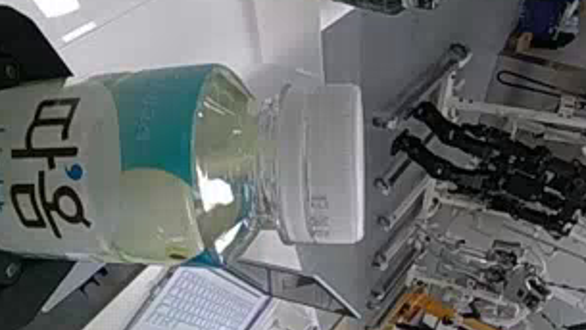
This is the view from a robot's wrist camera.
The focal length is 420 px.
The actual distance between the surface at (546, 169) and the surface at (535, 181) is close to 0.11 metres.
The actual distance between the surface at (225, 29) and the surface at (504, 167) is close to 2.69 metres.
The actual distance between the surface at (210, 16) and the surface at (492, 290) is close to 4.37 metres.
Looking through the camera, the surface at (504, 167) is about 2.73 metres away.
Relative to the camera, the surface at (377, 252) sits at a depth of 4.04 metres.
